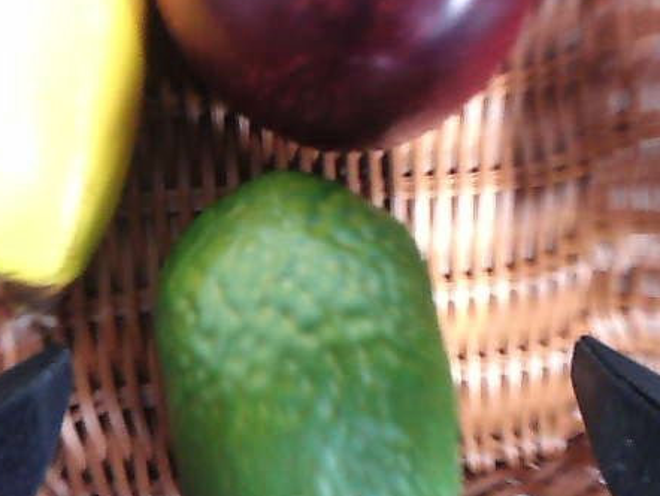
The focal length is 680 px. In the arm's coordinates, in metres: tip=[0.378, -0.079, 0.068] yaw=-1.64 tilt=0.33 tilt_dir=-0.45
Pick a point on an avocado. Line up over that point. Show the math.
Avocado: at (305, 362)
Spot straight below the gripper: (330, 359)
Offset right in the picture: about -0.005 m
Offset up in the picture: about 0.006 m
Picture right, in the arm's axes = (cos(yaw), sin(yaw)) = (cos(-1.64), sin(-1.64)) = (-0.069, -0.998)
Picture up, in the arm's axes = (-sin(yaw), cos(yaw)) = (0.998, -0.069)
Move = offset right * picture right + offset up * picture up = -0.005 * (-0.069, -0.998) + 0.006 * (0.998, -0.069) = (0.006, 0.005) m
New position = tip + move = (0.378, -0.079) + (0.006, 0.005) = (0.384, -0.074) m
Distance to move = sqrt(0.006^2 + 0.005^2) = 0.008 m
Lined up before moving (within 0.02 m)? 0.008 < 0.02, so yes
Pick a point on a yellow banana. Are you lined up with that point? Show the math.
Yellow banana: at (15, 47)
Spot straight below the gripper: (330, 359)
Offset right in the picture: about -0.051 m
Offset up in the picture: about 0.056 m
Picture right, in the arm's axes = (cos(yaw), sin(yaw)) = (cos(-1.64), sin(-1.64)) = (-0.069, -0.998)
Picture up, in the arm's axes = (-sin(yaw), cos(yaw)) = (0.998, -0.069)
Move = offset right * picture right + offset up * picture up = -0.051 * (-0.069, -0.998) + 0.056 * (0.998, -0.069) = (0.059, 0.047) m
New position = tip + move = (0.378, -0.079) + (0.059, 0.047) = (0.437, -0.032) m
Distance to move = sqrt(0.059^2 + 0.047^2) = 0.075 m
Lined up (within 0.02 m)? 0.075 >= 0.02, so no
